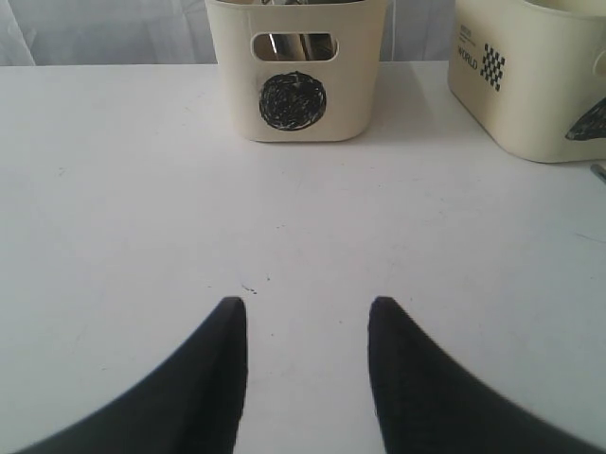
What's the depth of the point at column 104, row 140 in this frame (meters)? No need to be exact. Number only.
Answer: 0.52
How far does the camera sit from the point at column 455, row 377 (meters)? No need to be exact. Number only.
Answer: 0.08
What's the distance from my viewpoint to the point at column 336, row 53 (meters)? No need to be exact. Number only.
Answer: 0.43
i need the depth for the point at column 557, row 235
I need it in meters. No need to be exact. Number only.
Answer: 0.38
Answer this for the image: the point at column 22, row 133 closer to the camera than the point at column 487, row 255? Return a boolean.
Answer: False
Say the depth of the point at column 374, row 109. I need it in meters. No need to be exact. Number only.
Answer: 0.57
